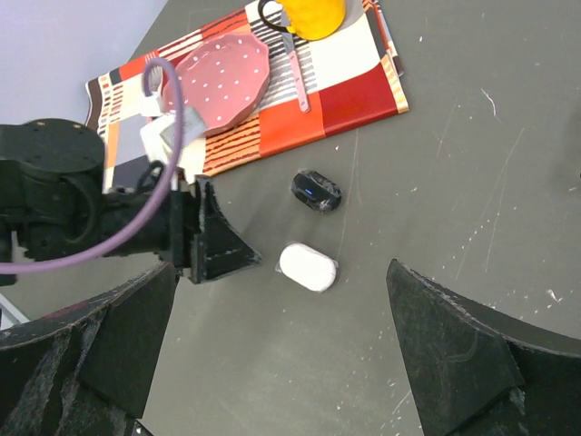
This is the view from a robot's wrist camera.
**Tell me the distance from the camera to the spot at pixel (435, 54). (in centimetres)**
45.1

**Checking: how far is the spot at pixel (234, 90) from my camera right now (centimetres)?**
54.8

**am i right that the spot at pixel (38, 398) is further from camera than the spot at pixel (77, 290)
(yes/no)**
No.

